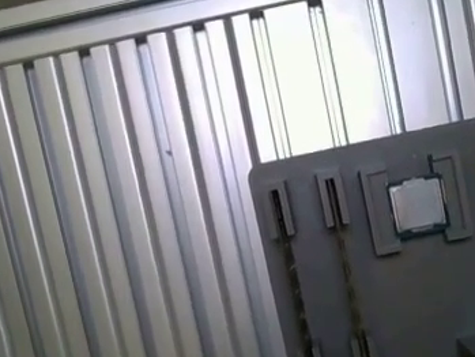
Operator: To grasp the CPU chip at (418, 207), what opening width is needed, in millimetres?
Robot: 34 millimetres
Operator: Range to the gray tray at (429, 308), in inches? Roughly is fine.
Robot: 14 inches
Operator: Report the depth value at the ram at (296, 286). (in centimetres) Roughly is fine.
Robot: 36 centimetres
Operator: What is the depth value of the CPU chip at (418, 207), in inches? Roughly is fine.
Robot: 14 inches
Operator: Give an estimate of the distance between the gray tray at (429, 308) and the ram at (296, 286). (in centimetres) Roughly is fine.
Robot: 9 centimetres
